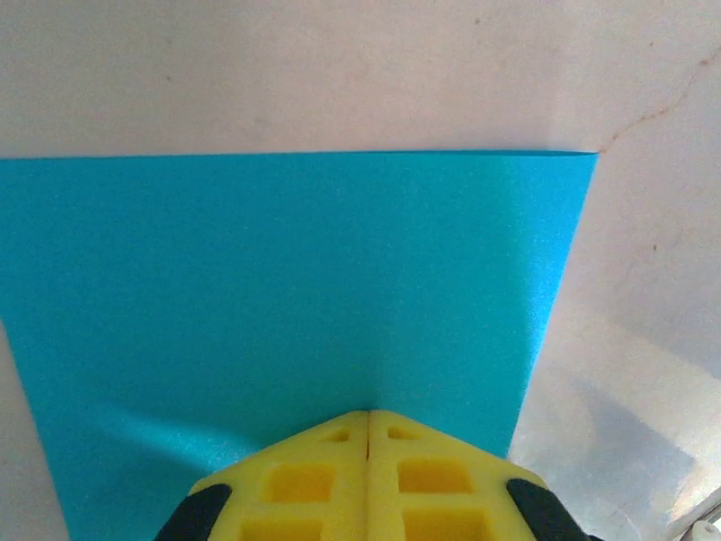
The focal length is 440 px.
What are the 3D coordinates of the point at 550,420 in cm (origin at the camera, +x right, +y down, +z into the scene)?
(5.5, 4.4, 12.8)

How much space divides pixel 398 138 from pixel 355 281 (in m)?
0.03

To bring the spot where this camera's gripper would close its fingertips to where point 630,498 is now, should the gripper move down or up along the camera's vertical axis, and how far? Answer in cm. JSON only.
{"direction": "down", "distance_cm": 6.3}

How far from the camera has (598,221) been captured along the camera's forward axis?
101 mm

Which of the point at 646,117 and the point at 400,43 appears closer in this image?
the point at 400,43

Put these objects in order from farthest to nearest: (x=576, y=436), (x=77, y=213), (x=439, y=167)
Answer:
(x=576, y=436)
(x=439, y=167)
(x=77, y=213)

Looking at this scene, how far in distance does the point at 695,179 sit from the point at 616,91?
0.146 ft

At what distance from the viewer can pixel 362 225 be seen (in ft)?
0.24

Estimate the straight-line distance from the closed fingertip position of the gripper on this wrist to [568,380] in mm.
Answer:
64

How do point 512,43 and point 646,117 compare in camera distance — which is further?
point 646,117

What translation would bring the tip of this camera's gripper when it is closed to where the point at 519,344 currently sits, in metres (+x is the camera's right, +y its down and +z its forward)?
(0.036, -0.017, 0.012)

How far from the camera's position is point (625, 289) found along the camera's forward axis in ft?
0.39

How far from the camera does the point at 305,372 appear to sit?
81mm

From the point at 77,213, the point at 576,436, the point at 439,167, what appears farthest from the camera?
the point at 576,436

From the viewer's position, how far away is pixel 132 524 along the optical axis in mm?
78

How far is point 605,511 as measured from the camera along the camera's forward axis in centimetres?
18.0

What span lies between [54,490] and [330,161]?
6.7 centimetres

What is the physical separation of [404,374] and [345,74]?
5.9cm

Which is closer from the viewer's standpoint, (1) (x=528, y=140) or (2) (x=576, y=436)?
(1) (x=528, y=140)

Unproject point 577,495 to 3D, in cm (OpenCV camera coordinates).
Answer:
(7.9, 8.2, 16.0)

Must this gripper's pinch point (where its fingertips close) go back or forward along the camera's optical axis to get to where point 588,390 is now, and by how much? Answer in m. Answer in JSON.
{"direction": "forward", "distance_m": 0.038}

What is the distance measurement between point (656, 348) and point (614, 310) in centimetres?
3.6

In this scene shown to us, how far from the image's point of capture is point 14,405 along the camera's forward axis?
0.197 feet

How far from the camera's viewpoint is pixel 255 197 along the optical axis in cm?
6.3

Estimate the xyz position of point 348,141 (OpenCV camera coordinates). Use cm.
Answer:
(-0.2, -1.9, 6.6)

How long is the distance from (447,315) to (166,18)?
6.8 centimetres

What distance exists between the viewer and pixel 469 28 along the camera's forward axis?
0.221 feet
